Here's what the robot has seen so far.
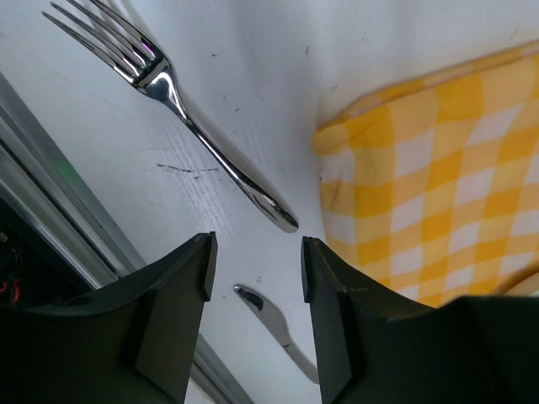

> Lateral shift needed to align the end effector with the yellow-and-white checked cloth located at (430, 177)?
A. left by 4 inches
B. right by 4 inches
B. right by 4 inches
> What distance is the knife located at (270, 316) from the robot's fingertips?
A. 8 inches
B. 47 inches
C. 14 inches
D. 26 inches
A. 8 inches
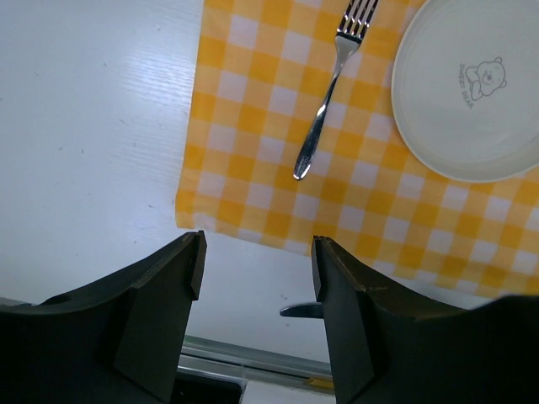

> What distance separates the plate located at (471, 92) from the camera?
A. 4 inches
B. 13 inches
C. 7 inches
B. 13 inches
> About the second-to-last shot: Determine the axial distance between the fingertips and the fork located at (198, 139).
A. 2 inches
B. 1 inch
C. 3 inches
C. 3 inches
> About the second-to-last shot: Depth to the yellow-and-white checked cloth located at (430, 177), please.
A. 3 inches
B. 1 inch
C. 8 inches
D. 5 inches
C. 8 inches
